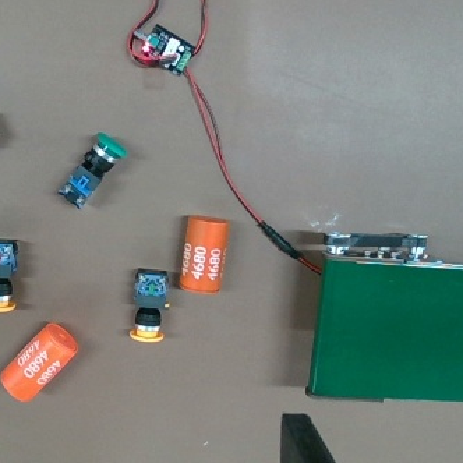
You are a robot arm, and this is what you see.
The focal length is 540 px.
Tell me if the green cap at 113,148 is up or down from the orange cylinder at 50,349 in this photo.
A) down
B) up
B
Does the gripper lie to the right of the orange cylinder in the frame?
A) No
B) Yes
B
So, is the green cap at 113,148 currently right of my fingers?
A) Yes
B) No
B
